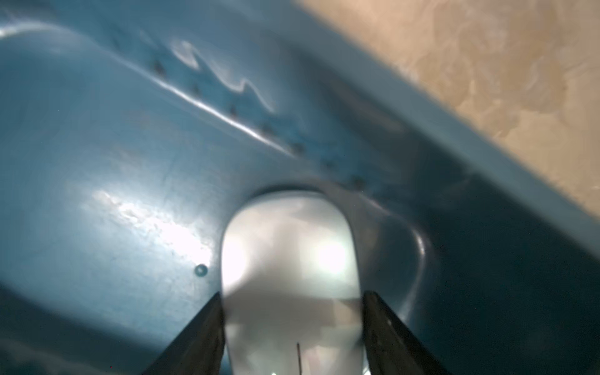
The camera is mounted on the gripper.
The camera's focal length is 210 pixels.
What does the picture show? A glossy, pale, rounded object sits between two dark gripper fingers over a shiny blue plastic container.
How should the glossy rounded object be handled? Grip it gently but firmly by its sides, since its smooth surface may slip.
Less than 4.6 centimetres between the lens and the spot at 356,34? no
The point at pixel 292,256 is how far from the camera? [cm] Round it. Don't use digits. eight centimetres
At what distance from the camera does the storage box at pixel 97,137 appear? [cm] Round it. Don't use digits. nine centimetres
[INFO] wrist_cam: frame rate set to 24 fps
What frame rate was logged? The logged frame rate was 24 fps.
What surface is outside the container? A mottled beige surface
